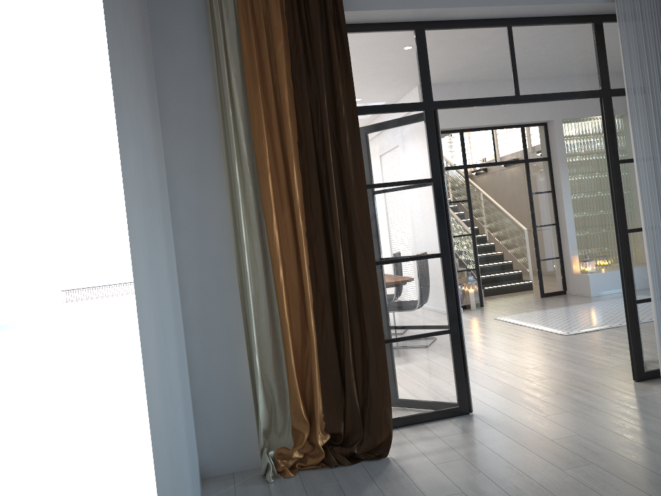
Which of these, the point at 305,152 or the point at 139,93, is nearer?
the point at 139,93

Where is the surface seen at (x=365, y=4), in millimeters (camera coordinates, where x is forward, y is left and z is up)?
(3617, -222, 1441)

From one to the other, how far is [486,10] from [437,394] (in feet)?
8.57

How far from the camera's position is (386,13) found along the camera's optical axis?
3699 mm

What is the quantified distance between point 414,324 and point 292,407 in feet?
3.41

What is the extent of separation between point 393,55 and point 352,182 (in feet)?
3.48

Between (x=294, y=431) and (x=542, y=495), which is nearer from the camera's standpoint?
(x=542, y=495)

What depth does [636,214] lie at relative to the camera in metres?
4.22

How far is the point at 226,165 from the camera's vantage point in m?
3.36

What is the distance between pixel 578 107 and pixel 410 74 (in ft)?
19.8

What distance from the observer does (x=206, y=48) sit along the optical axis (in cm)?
341

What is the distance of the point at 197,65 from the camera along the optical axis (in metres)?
3.39

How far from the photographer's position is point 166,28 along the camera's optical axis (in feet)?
11.0

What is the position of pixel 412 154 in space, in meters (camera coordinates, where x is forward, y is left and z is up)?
(3.88, -0.55, 0.53)

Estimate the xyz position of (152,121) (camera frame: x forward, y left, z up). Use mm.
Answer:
(2765, 859, 537)

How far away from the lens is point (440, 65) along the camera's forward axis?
3.95 meters

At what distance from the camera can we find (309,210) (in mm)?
3417

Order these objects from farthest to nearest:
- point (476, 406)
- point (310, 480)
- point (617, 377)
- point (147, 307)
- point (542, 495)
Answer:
1. point (617, 377)
2. point (476, 406)
3. point (310, 480)
4. point (542, 495)
5. point (147, 307)

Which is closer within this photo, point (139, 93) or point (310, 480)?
point (139, 93)

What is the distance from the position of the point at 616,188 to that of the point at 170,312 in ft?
10.9

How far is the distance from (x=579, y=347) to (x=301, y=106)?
370 cm

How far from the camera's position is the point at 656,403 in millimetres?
3693

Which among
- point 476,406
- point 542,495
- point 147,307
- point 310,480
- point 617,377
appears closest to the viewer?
point 147,307
